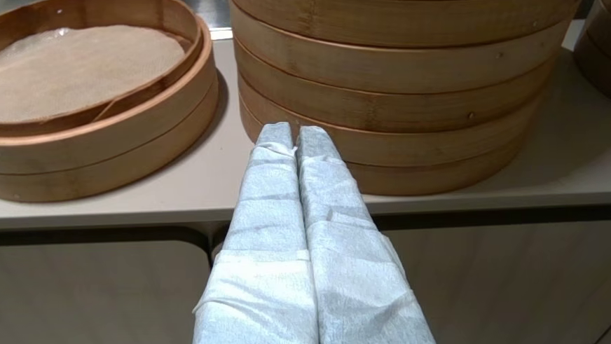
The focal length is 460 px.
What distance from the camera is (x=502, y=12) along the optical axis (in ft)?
0.919

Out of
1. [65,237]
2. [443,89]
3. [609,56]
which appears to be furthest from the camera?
[609,56]

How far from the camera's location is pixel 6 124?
0.327 m

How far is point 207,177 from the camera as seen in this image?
0.390 metres

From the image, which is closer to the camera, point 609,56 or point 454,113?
point 454,113

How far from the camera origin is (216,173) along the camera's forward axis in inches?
15.48

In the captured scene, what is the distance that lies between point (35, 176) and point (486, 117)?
0.347 metres

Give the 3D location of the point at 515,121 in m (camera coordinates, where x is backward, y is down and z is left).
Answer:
(-0.359, -0.038, -0.156)

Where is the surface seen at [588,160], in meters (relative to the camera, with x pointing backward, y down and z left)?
(-0.409, -0.011, -0.236)

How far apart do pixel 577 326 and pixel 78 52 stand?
2.021 feet

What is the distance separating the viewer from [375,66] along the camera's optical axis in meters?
0.299

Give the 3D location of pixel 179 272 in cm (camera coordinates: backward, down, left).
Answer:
(-40.8, 9.2, 11.6)

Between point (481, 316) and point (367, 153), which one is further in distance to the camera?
point (481, 316)

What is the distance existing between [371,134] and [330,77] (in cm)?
5.3

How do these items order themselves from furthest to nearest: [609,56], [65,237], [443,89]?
[609,56], [65,237], [443,89]

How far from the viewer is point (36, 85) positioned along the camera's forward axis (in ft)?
1.411

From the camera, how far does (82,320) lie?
456 mm

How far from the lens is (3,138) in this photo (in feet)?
1.077

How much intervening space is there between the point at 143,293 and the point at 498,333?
0.381 metres

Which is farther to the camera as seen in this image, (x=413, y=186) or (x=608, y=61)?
(x=608, y=61)

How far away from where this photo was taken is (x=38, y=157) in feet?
1.090

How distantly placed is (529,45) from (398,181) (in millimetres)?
128

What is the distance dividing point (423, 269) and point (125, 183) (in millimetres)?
279
